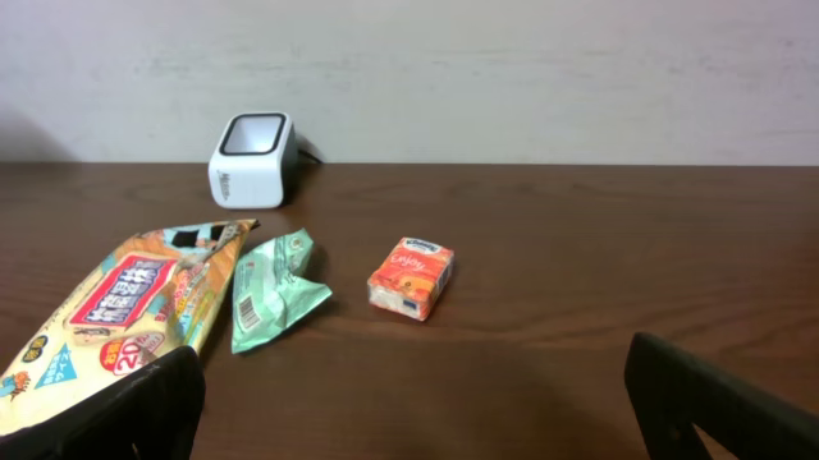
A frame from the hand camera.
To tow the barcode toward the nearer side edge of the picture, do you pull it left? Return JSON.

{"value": "yes"}

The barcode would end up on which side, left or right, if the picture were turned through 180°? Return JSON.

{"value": "right"}

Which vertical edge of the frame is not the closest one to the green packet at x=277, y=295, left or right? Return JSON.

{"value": "right"}

